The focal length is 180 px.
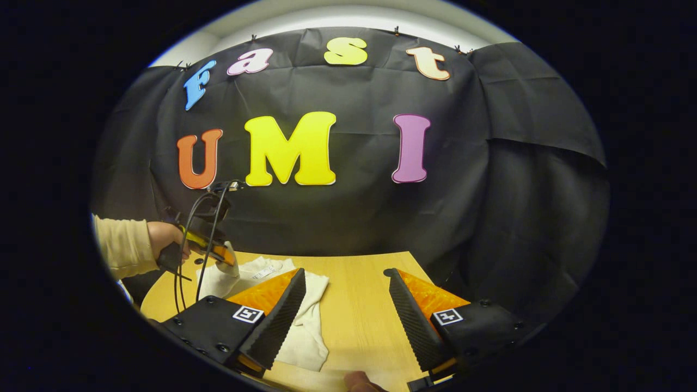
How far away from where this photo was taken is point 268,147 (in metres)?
0.617

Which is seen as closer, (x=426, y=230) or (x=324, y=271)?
(x=324, y=271)

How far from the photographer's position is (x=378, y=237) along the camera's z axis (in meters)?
0.780

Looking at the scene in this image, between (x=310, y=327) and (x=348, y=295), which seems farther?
(x=348, y=295)

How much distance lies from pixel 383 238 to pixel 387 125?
1.865 ft

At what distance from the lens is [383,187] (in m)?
0.714

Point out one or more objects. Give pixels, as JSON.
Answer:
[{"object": "long sleeve", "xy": [122, 245]}]

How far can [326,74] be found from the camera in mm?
580

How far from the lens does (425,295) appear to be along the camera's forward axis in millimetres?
93

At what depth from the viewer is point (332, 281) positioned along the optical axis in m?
0.578

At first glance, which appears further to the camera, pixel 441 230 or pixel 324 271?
pixel 441 230

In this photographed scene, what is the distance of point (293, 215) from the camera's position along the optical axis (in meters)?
0.700

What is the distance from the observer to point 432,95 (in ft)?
2.014

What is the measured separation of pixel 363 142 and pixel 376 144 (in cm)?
5.3

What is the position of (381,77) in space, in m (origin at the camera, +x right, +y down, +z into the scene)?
(0.143, -0.640, 0.599)

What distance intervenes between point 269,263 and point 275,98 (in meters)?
0.794

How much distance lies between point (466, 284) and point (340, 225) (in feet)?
2.739

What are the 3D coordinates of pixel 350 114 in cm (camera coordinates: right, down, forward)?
(0.1, -39.2, 62.7)
